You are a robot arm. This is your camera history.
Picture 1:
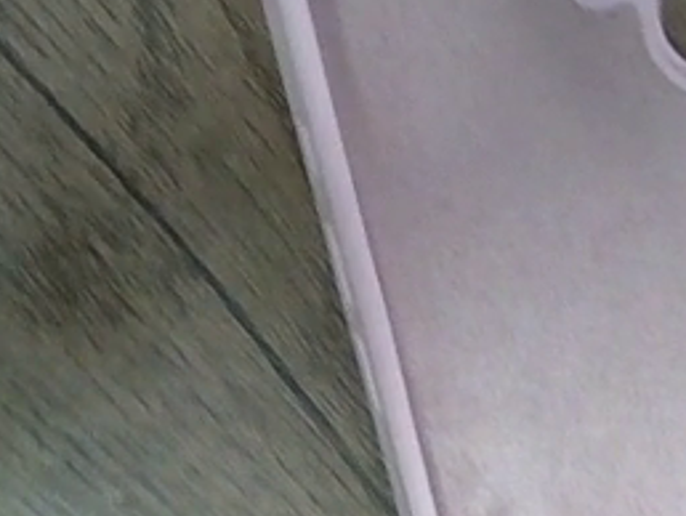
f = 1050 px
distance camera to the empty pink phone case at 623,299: 0.14 m
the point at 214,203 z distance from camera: 0.13 m
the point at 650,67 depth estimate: 0.14 m
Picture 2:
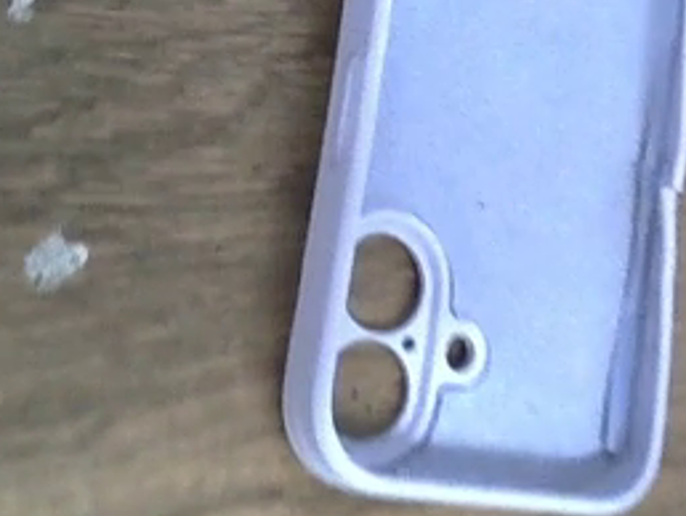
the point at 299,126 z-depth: 0.17 m
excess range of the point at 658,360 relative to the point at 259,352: 0.03 m
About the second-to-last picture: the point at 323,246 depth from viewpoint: 0.13 m
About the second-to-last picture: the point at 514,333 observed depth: 0.14 m
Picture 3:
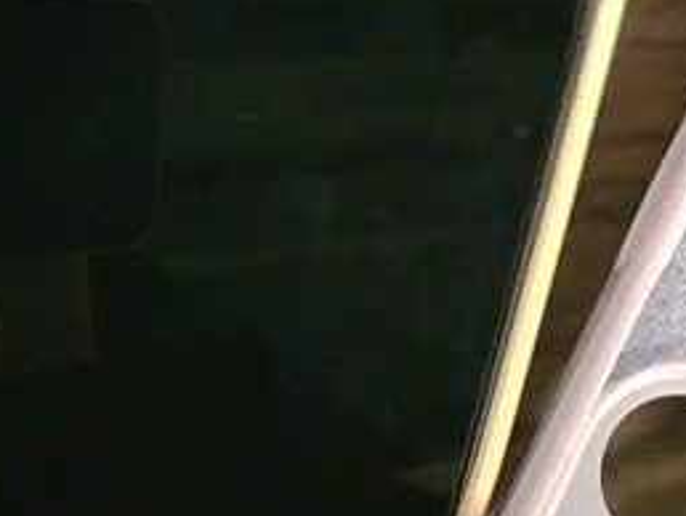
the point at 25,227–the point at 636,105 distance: 0.06 m
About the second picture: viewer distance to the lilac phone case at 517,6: 0.19 m
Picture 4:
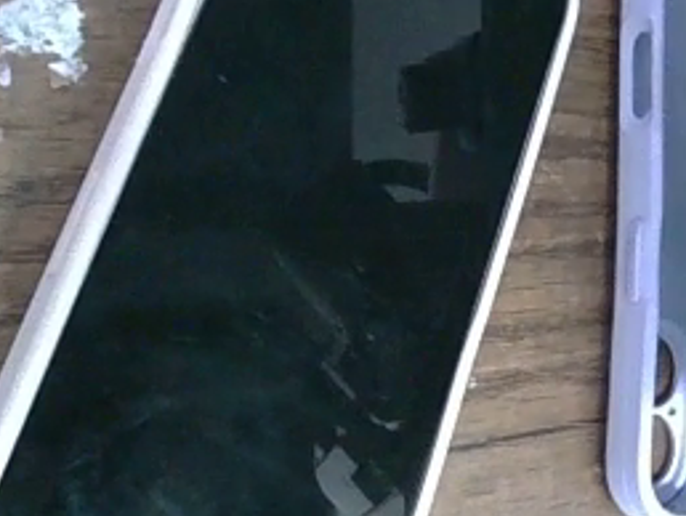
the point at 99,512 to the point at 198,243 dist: 0.04 m
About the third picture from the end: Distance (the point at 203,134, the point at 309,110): 0.02 m
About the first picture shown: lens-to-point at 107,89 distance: 0.12 m
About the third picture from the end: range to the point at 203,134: 0.16 m
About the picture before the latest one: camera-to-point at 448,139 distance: 0.11 m
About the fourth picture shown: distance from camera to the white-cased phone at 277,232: 0.17 m
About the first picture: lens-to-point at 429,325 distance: 0.14 m
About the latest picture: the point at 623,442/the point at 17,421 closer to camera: the point at 17,421
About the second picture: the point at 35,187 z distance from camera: 0.15 m
